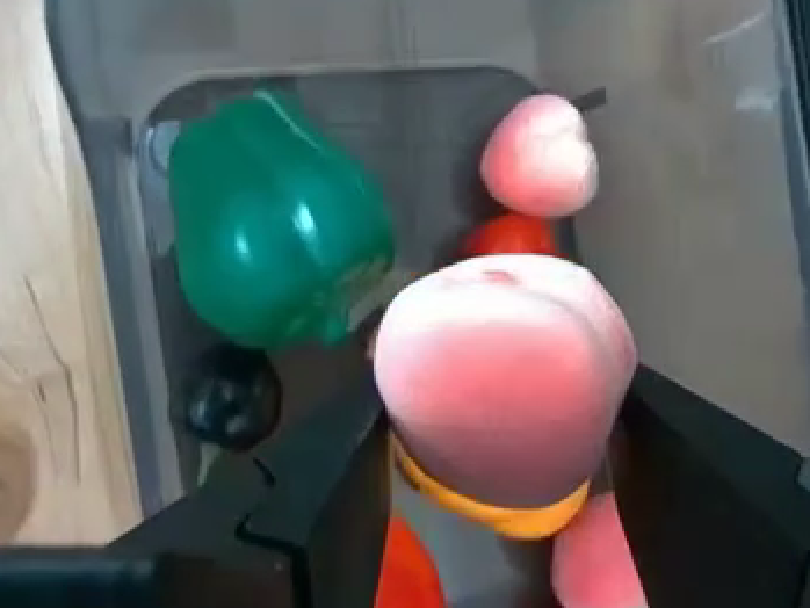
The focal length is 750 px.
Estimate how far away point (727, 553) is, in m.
0.071
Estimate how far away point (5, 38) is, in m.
0.181
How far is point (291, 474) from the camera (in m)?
0.070
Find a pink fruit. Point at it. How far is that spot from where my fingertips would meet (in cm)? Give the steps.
Where the fingertips would meet: at (513, 400), depth ≈ 11.0 cm
Pink fruit: at (539, 161), depth ≈ 19.3 cm
Forward = object depth - fingertip depth = 19.3 - 11.0 = 8.3 cm
Right of the fingertips ≈ 1.5 cm
Down from the fingertips ≈ -4.7 cm
Distance = √(forward² + right² + down²) = √(8.3² + 1.5² + (-4.7)²) = 9.7 cm
